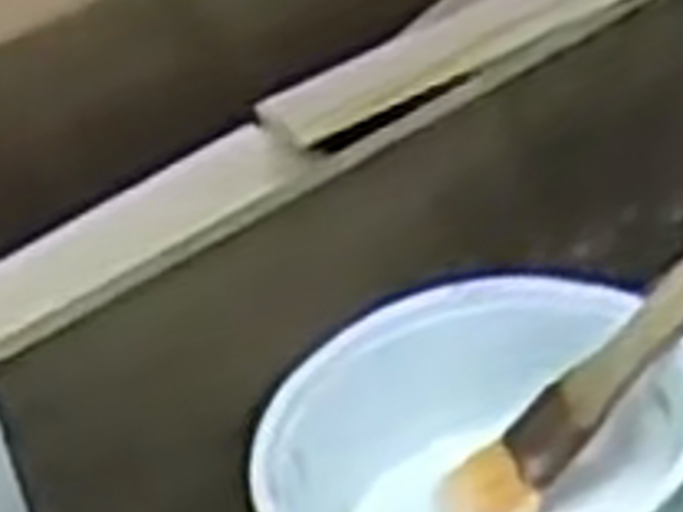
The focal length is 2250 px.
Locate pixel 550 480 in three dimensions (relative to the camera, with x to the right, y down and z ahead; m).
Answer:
(0.054, 0.058, 0.582)

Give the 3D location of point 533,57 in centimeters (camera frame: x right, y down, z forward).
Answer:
(5.4, -5.7, 63.7)

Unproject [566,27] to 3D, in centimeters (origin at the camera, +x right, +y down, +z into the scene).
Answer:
(6.5, -6.6, 64.6)

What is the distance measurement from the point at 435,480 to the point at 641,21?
152 mm

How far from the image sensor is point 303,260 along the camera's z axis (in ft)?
1.94

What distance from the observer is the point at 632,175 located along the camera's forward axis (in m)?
0.67

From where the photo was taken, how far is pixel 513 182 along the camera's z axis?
63.6 centimetres

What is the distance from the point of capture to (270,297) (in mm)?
588

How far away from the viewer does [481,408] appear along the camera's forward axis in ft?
2.00

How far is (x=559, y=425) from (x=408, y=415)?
43mm

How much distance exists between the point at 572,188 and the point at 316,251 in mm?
96

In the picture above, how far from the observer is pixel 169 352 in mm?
579

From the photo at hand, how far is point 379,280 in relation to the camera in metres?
0.61

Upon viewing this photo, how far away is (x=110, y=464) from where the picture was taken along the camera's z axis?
574 millimetres

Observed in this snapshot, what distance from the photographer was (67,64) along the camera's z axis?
2.334ft
